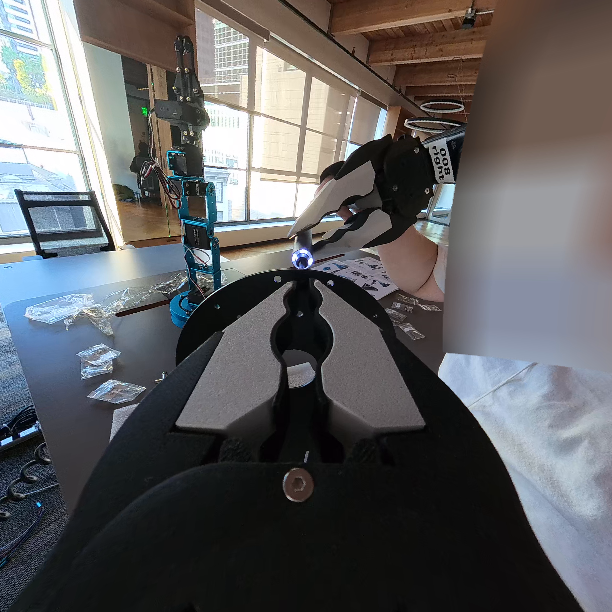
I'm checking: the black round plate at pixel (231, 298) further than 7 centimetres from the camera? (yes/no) yes
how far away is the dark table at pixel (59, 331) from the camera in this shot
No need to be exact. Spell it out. forty-nine centimetres
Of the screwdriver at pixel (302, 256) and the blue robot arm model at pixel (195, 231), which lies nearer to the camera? the screwdriver
